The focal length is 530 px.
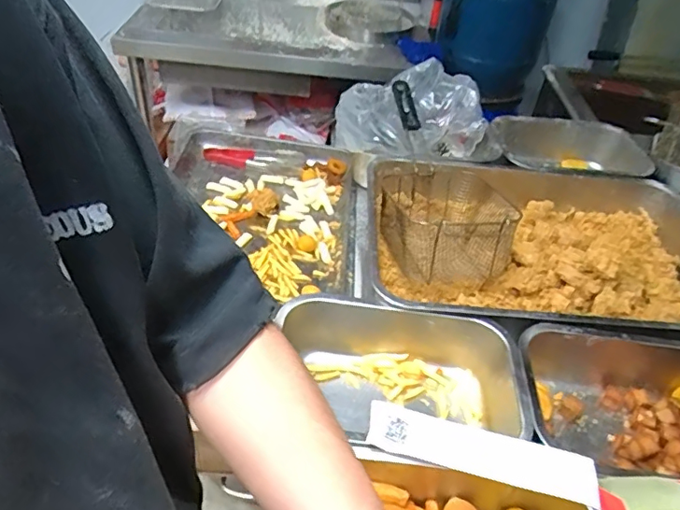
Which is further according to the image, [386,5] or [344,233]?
[386,5]

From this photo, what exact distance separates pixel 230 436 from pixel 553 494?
1.243ft

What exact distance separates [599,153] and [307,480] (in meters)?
1.082

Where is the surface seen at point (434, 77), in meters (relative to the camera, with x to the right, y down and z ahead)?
(0.194, -0.361, 1.078)

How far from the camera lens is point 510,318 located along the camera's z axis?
715 millimetres

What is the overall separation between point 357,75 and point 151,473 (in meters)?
1.524

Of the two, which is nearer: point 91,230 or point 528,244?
point 91,230

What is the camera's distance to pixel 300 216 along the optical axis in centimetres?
109.5

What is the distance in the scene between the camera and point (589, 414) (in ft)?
2.402

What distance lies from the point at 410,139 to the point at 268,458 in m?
0.810

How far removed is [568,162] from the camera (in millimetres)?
1168

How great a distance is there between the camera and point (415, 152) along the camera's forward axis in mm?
1030

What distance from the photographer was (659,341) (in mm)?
713

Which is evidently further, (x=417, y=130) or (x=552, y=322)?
(x=417, y=130)

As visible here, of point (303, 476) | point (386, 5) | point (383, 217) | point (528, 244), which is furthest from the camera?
point (386, 5)

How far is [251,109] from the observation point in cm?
201.7

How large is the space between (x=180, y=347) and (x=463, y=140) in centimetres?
86.8

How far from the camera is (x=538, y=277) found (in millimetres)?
869

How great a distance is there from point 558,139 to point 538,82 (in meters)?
0.593

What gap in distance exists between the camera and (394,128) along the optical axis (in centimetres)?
103.3

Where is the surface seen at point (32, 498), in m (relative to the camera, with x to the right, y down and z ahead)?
(-0.128, 0.101, 0.219)

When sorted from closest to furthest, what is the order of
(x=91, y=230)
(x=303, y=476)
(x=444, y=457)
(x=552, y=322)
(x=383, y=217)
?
(x=91, y=230) < (x=303, y=476) < (x=444, y=457) < (x=552, y=322) < (x=383, y=217)

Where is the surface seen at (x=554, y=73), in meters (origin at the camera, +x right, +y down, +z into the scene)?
(0.648, -0.549, 1.595)
